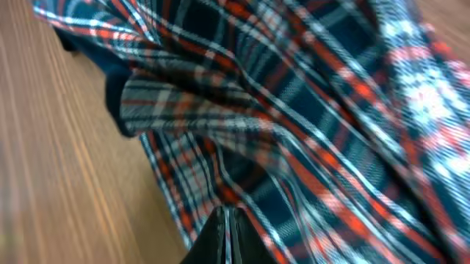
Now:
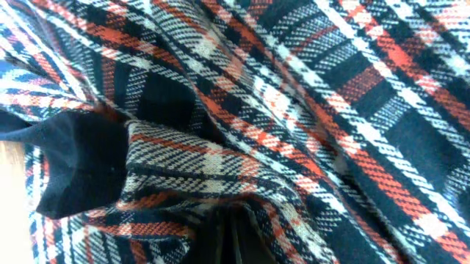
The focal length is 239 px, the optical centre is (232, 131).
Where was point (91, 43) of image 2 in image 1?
out of view
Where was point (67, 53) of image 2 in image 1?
out of view
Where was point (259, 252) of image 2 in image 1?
on the gripper
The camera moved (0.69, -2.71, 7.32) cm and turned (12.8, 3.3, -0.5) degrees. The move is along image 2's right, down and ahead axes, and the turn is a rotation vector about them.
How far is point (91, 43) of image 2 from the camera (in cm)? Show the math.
In image 1: out of view, so can't triangulate
Depth ≈ 8.0 cm
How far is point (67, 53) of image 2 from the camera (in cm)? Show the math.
In image 1: out of view, so can't triangulate
Depth ≈ 8.3 cm
